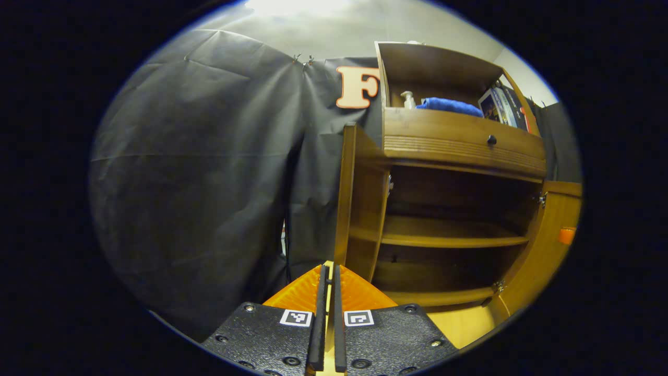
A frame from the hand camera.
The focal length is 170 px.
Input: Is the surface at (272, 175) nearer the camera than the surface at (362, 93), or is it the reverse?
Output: surface at (272, 175)
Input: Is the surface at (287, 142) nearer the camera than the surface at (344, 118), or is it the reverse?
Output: surface at (287, 142)
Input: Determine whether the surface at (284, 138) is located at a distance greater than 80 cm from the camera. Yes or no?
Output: no
